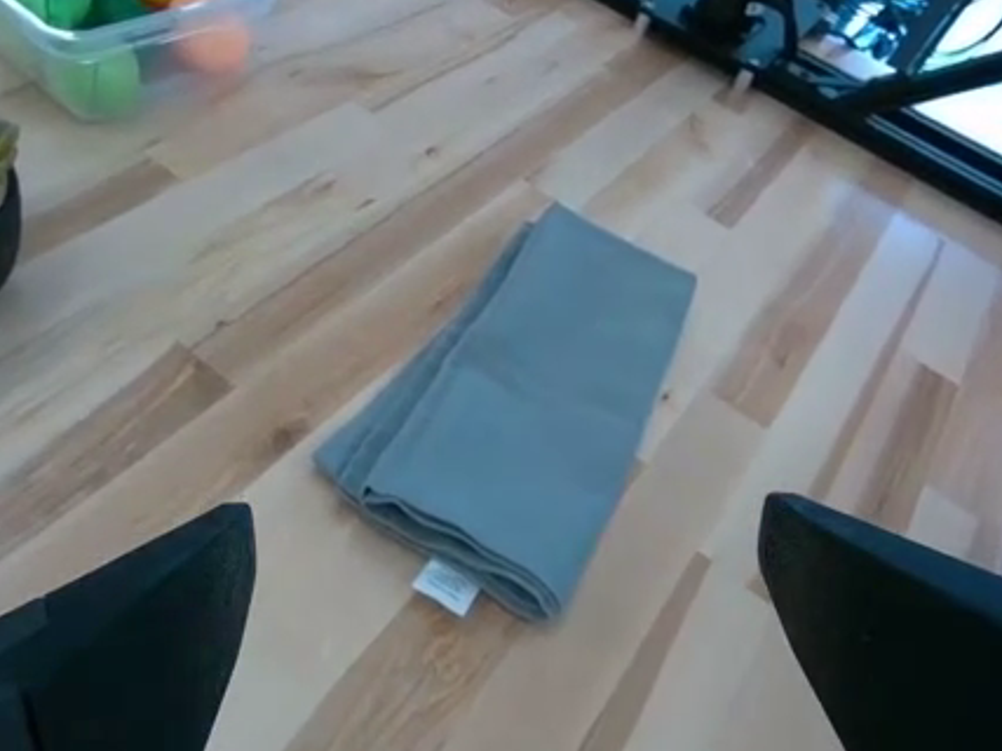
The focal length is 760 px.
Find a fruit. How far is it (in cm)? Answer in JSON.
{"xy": [64, 12], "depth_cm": 43.0}
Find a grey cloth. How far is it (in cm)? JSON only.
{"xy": [482, 461], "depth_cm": 35.1}
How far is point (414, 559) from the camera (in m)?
0.337
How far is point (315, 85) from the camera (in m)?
0.540
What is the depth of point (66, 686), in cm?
6.4
